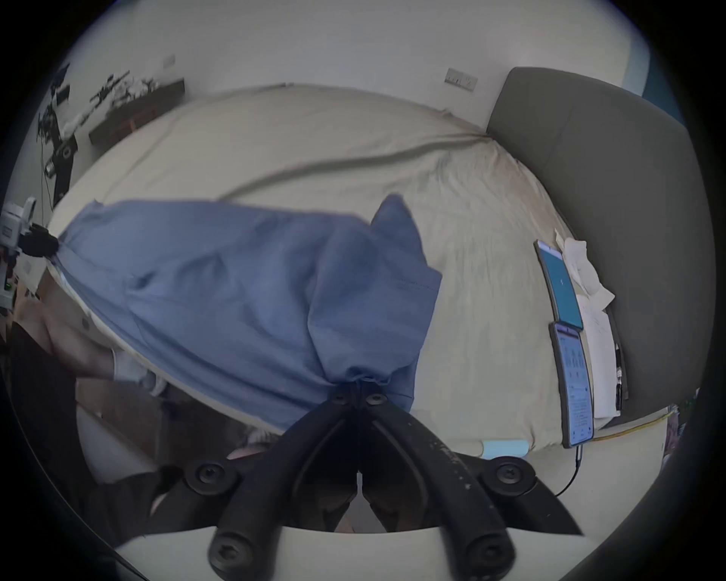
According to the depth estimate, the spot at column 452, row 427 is 13.7 centimetres from the camera.
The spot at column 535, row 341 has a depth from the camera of 19.3 centimetres.
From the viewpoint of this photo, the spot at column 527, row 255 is 27.4 centimetres away.
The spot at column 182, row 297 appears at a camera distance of 13.8 centimetres.
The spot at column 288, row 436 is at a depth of 6.1 centimetres.
